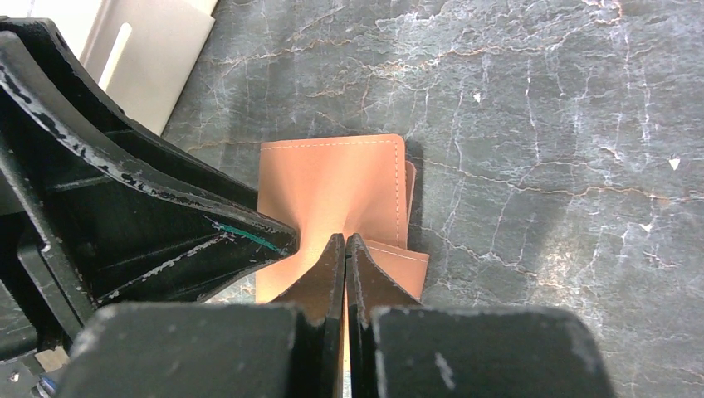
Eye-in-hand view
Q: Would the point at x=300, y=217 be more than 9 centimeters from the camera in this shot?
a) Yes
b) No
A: a)
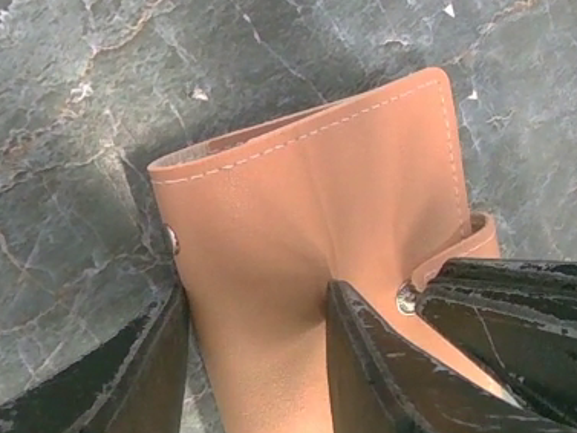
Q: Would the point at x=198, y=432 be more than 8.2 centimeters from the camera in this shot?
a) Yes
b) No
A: a)
